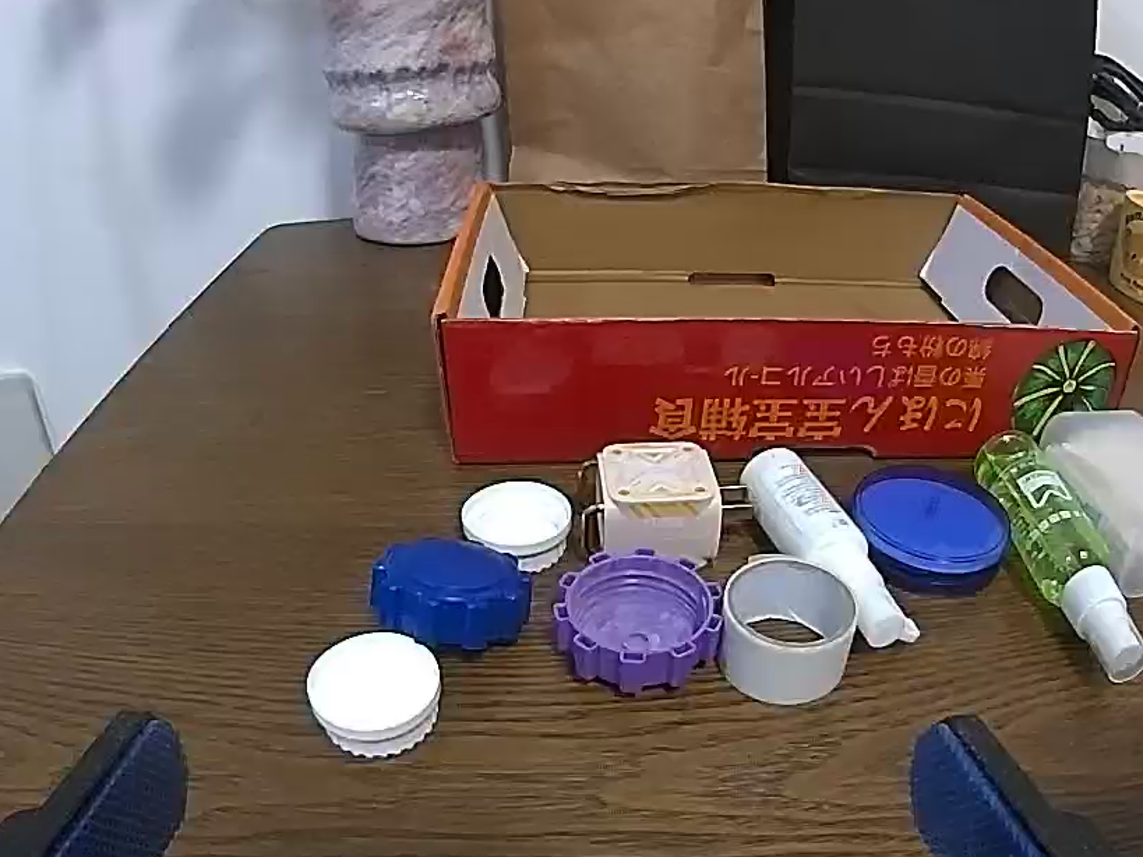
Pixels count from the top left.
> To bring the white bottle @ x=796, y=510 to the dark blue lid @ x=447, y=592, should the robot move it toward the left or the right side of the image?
Left.
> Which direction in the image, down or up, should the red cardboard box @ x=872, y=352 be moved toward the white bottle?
Down.
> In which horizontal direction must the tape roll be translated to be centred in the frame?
Left.
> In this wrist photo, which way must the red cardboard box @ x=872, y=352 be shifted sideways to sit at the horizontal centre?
Left.
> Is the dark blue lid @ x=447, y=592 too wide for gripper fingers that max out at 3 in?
No.
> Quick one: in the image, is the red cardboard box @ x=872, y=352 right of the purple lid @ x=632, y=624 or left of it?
Right.
